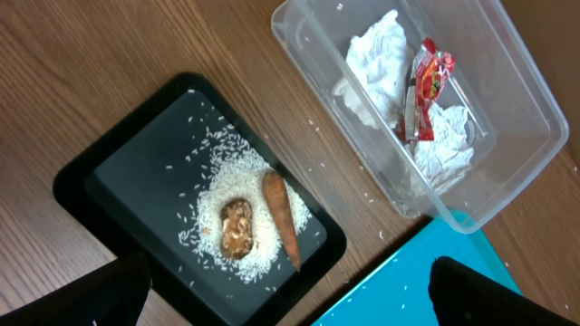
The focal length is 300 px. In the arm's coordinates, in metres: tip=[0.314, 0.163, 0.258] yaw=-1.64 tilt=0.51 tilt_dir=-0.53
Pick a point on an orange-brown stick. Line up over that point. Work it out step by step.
Orange-brown stick: pixel (275, 193)
Going straight down, the gripper lands at: (237, 191)
Error right in the image ≈ 0.039 m
Error up in the image ≈ 0.000 m
Image right, in the arm's axes = (cos(yaw), sin(yaw)) = (cos(-1.64), sin(-1.64)) = (-0.069, -0.998)
Image up, in the arm's axes = (-sin(yaw), cos(yaw)) = (0.998, -0.069)
Move = error right × image right + error up × image up = 0.039 × (-0.069, -0.998) + 0.000 × (0.998, -0.069) = (-0.003, -0.039) m
Target = tip + move = (0.314, 0.163) + (-0.003, -0.039) = (0.311, 0.124) m
Distance to move = √((-0.003)² + (-0.039)²) = 0.039 m
Lined up before moving (within 0.02 m)? 0.039 ≥ 0.02, so no
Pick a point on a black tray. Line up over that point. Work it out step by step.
Black tray: pixel (118, 189)
Going straight down, the gripper lands at: (237, 191)
Error right in the image ≈ -0.129 m
Error up in the image ≈ 0.004 m
Image right, in the arm's axes = (cos(yaw), sin(yaw)) = (cos(-1.64), sin(-1.64)) = (-0.069, -0.998)
Image up, in the arm's axes = (-sin(yaw), cos(yaw)) = (0.998, -0.069)
Move = error right × image right + error up × image up = -0.129 × (-0.069, -0.998) + 0.004 × (0.998, -0.069) = (0.013, 0.128) m
Target = tip + move = (0.314, 0.163) + (0.013, 0.128) = (0.327, 0.291) m
Distance to move = √(0.013² + 0.128²) = 0.129 m
Lined up before moving (within 0.02 m)? 0.129 ≥ 0.02, so no
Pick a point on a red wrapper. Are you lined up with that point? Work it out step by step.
Red wrapper: pixel (433, 62)
Going straight down, the gripper lands at: (237, 191)
Error right in the image ≈ 0.240 m
Error up in the image ≈ 0.163 m
Image right, in the arm's axes = (cos(yaw), sin(yaw)) = (cos(-1.64), sin(-1.64)) = (-0.069, -0.998)
Image up, in the arm's axes = (-sin(yaw), cos(yaw)) = (0.998, -0.069)
Move = error right × image right + error up × image up = 0.240 × (-0.069, -0.998) + 0.163 × (0.998, -0.069) = (0.146, -0.251) m
Target = tip + move = (0.314, 0.163) + (0.146, -0.251) = (0.460, -0.088) m
Distance to move = √(0.146² + (-0.251)²) = 0.290 m
Lined up (within 0.02 m)? 0.290 ≥ 0.02, so no
